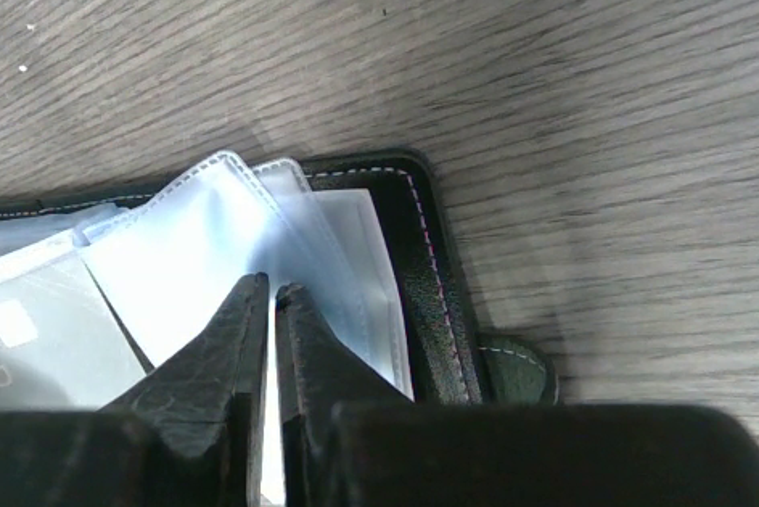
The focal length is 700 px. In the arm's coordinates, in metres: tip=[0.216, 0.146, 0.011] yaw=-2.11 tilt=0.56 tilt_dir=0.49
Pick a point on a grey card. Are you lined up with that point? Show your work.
Grey card: pixel (5, 340)
Going straight down, the gripper lands at: (280, 283)
Error right in the picture ≈ -0.068 m
Error up in the picture ≈ -0.029 m
Picture right, in the arm's axes = (cos(yaw), sin(yaw)) = (cos(-2.11), sin(-2.11)) = (-0.513, -0.858)
Picture up, in the arm's axes = (-sin(yaw), cos(yaw)) = (0.858, -0.513)
Move = error right × picture right + error up × picture up = -0.068 × (-0.513, -0.858) + (-0.029) × (0.858, -0.513) = (0.010, 0.073) m
New position = tip + move = (0.216, 0.146) + (0.010, 0.073) = (0.226, 0.219) m
Length of the move = √(0.010² + 0.073²) = 0.074 m
Lined up (within 0.02 m)? 0.074 ≥ 0.02, so no
